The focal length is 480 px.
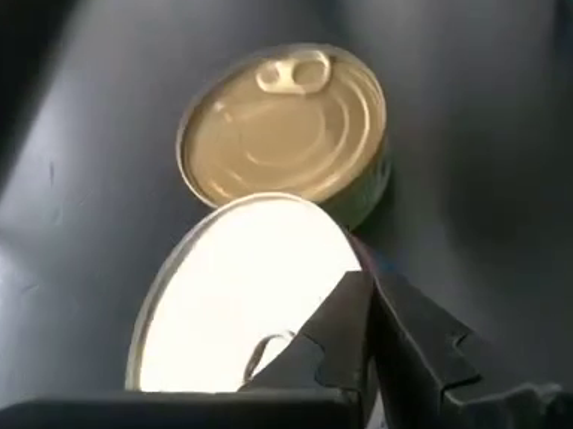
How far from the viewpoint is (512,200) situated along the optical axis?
0.184 meters

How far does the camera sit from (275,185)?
0.179m

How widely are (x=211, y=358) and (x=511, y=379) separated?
0.089 meters

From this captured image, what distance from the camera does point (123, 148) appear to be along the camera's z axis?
263mm

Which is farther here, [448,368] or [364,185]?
[364,185]

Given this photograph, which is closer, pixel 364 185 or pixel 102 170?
pixel 364 185

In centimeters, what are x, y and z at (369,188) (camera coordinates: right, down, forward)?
(3.2, -1.0, 18.5)

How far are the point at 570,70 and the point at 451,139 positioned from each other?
64 mm

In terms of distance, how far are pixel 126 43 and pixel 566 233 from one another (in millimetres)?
272

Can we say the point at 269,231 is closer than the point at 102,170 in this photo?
Yes

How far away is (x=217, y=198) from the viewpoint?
7.20 inches

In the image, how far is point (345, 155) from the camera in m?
0.177

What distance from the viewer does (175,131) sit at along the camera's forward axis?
0.845 feet

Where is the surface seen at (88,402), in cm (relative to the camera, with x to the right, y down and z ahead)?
(-1.4, 1.3, 3.5)

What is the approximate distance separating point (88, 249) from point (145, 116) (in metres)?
0.080

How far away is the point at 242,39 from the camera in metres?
0.280

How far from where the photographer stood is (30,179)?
0.271 m

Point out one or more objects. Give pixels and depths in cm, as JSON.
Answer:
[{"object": "silver-topped can", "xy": [238, 295], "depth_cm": 13.7}]
